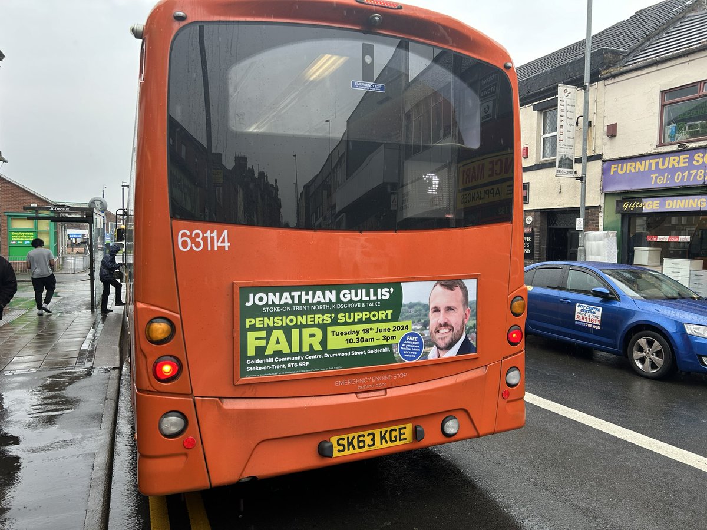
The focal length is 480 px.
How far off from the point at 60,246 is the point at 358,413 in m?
36.4

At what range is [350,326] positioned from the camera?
2.99m

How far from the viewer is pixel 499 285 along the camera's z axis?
11.4 feet

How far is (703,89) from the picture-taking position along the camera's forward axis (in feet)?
39.6

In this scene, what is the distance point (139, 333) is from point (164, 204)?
2.32ft

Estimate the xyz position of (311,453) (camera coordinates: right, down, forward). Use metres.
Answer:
(-0.25, 1.13, 2.90)

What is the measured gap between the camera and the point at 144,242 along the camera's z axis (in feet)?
8.49

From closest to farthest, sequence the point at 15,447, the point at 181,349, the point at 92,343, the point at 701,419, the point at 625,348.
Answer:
1. the point at 181,349
2. the point at 15,447
3. the point at 701,419
4. the point at 625,348
5. the point at 92,343

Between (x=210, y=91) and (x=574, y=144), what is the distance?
14.8 meters

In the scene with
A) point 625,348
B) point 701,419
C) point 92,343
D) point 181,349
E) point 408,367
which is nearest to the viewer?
point 181,349

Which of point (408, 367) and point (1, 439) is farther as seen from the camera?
point (1, 439)

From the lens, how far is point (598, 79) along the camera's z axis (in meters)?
14.6

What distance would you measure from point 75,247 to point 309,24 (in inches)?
2786

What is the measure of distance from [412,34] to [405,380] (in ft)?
7.31

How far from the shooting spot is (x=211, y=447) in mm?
2688

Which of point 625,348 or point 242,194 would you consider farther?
point 625,348

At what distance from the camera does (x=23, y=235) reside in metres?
24.1

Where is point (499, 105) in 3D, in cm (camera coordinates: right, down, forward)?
(104, -113, 343)

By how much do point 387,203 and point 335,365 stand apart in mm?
1062

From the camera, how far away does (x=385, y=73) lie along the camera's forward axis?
3.05 metres

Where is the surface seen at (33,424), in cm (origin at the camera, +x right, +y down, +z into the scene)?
(-307, 153, 464)

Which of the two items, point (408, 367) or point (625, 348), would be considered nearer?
point (408, 367)

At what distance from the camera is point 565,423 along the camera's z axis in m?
4.87
